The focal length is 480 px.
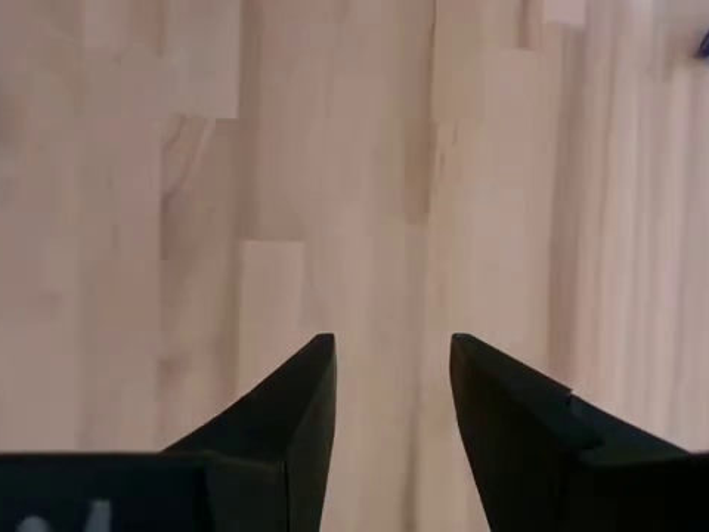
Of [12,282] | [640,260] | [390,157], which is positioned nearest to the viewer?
[12,282]

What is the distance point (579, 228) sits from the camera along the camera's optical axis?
40.1 cm

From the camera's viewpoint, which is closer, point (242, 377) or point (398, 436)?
point (242, 377)

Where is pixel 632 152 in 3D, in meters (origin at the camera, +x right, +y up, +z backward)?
(0.242, 0.098, -0.413)

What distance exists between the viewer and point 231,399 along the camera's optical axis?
0.324m

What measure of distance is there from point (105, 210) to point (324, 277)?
0.478 ft

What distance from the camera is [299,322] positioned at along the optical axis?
13.15 inches

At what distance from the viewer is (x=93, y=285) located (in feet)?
0.970

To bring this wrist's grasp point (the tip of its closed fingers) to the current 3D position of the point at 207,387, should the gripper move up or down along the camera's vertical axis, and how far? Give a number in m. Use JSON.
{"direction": "down", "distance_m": 0.062}

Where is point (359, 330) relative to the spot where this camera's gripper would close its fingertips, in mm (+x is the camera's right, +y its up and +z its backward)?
(-7, -27, -238)

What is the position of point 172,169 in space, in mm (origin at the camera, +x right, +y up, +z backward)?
(-116, 62, -305)

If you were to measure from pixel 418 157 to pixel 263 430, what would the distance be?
1.032 ft

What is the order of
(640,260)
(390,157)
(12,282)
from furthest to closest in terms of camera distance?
1. (640,260)
2. (390,157)
3. (12,282)

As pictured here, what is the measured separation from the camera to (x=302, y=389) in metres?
0.076

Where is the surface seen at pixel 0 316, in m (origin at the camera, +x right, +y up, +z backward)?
(-0.211, -0.030, -0.282)

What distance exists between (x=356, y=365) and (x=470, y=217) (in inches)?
5.58

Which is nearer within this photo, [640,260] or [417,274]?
[417,274]

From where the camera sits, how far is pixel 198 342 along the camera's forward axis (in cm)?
31.5

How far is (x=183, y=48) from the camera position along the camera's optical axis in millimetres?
304

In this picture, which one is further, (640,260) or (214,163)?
(640,260)

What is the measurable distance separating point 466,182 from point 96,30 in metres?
0.266

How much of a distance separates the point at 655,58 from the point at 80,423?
53.0cm

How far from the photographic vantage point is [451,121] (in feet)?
1.184

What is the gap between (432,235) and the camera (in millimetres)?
361

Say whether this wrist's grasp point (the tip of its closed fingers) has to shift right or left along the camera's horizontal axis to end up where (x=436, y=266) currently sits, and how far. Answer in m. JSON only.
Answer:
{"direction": "right", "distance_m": 0.051}

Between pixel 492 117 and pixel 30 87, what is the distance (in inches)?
12.28

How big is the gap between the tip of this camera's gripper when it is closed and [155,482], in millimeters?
79
